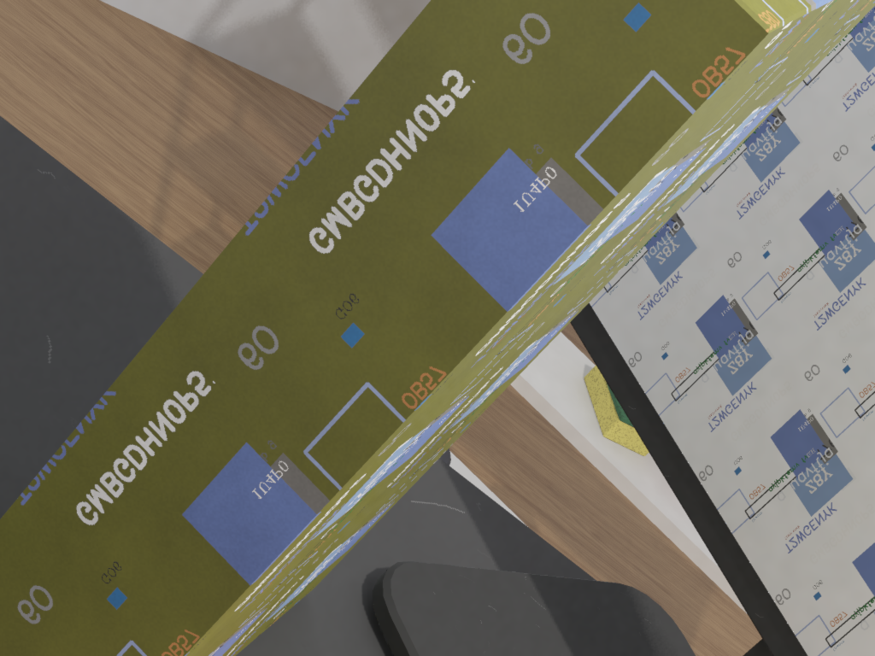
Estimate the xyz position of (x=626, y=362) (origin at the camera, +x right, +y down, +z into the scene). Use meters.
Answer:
(0.070, 0.013, 0.734)

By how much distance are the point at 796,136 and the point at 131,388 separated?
1.077ft

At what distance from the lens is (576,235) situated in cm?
39.9

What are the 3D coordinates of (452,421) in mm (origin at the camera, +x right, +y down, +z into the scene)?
(4, 26, 552)

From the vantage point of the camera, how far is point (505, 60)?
395 millimetres

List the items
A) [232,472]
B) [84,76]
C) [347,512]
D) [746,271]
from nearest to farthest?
[232,472] < [347,512] < [746,271] < [84,76]

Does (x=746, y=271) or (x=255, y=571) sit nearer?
(x=255, y=571)

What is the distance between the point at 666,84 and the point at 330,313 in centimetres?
8.9

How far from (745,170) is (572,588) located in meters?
0.178

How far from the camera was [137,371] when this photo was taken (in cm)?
44.5

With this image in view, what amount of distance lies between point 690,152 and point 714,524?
269 mm

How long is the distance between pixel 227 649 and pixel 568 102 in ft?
0.788

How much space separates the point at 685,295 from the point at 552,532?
82.78 inches

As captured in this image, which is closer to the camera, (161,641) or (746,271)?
(161,641)

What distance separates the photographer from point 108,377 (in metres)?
0.693

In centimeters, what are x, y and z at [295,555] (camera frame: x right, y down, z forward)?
(-3.5, 5.5, 48.4)

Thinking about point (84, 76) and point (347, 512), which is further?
point (84, 76)

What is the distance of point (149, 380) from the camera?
1.459ft

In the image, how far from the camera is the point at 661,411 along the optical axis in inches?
28.35

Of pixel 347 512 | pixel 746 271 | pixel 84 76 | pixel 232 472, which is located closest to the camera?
pixel 232 472

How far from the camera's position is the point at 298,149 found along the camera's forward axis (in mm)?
3136

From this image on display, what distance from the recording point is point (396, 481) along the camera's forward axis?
0.569 metres

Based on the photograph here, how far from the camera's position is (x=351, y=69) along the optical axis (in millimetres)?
3280
